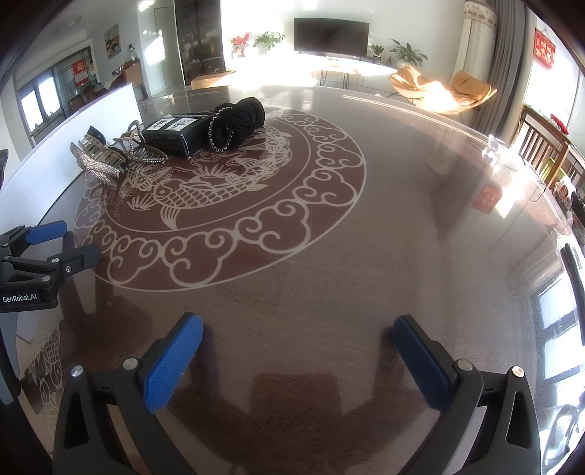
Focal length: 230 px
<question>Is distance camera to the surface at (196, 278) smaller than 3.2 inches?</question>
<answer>No.</answer>
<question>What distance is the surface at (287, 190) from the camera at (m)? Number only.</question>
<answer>0.175</answer>
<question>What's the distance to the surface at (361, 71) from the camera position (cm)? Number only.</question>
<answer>189.0</answer>
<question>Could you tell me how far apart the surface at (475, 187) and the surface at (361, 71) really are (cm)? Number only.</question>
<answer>266.3</answer>
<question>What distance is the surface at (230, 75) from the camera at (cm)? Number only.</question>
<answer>202.7</answer>
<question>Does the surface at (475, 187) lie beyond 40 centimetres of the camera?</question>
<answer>No.</answer>
